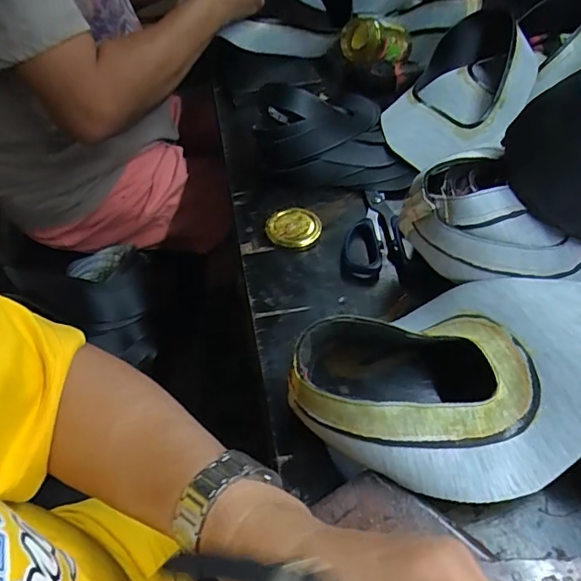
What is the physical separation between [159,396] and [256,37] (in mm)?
524

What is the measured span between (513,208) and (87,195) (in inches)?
21.60

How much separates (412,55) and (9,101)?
527 mm

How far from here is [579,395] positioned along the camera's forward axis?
307mm

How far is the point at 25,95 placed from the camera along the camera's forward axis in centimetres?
55.7

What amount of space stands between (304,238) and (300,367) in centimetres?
20.1

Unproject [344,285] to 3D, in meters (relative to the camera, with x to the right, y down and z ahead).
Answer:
(0.051, -0.004, 0.447)

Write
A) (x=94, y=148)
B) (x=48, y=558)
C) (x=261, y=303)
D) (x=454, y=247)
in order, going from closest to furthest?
1. (x=48, y=558)
2. (x=454, y=247)
3. (x=261, y=303)
4. (x=94, y=148)

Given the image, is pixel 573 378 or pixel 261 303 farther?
pixel 261 303

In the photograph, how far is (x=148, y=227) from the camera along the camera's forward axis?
738 millimetres

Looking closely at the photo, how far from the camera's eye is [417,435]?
0.292 m

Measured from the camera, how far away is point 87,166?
2.082 feet

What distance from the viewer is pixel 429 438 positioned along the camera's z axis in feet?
0.961

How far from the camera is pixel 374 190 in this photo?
51.5 centimetres

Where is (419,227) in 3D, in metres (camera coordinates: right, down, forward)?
(0.102, -0.050, 0.376)

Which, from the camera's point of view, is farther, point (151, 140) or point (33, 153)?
point (151, 140)

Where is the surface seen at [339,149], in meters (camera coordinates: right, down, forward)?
(0.052, -0.150, 0.506)

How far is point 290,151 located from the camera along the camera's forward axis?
0.492m

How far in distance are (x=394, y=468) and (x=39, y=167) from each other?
1.991ft

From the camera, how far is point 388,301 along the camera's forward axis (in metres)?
0.436

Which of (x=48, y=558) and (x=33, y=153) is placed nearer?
(x=48, y=558)

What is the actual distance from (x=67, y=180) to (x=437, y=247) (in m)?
0.517

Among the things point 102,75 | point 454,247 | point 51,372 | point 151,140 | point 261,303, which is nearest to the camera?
point 51,372
